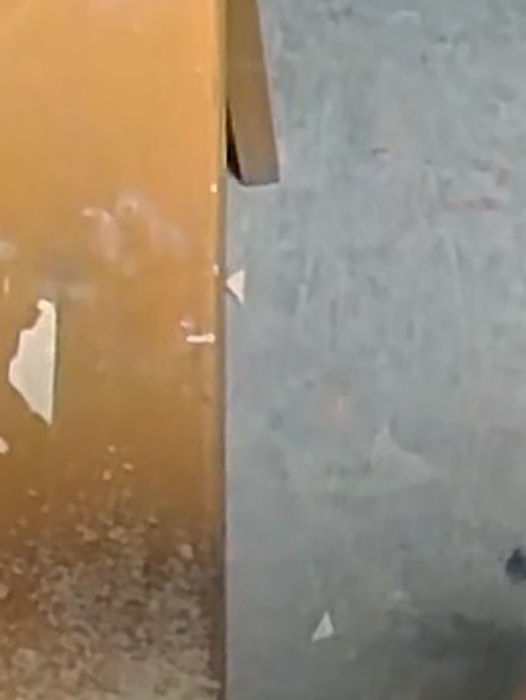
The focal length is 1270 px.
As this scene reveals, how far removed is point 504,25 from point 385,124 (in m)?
0.185

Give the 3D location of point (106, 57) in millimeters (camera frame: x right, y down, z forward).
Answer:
(-54, -101, 461)

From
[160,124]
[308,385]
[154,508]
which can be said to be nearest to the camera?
[154,508]

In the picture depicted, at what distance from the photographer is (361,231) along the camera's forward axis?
4.387 feet

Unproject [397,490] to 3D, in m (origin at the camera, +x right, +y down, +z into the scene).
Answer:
(0.130, 0.136, 1.212)

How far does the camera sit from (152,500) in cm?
39.1

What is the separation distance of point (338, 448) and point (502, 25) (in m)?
0.521

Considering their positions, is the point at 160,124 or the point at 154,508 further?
the point at 160,124

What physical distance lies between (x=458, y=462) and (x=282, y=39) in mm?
513

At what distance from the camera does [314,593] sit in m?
1.168

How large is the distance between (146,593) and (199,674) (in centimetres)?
2.9

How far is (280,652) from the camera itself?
1146 millimetres

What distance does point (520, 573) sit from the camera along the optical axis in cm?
117.4

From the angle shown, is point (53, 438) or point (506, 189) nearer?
point (53, 438)

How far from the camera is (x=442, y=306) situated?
129.4 cm

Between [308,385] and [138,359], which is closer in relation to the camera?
[138,359]

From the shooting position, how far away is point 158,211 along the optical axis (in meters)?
0.436

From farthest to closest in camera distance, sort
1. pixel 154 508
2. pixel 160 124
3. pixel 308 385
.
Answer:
pixel 308 385 → pixel 160 124 → pixel 154 508

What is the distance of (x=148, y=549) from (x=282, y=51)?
1.106m

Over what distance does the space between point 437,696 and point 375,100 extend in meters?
0.639

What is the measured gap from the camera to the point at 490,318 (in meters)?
1.283

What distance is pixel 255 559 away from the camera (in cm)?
117.3

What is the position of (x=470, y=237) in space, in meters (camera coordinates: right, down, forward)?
(0.216, -0.116, 1.327)
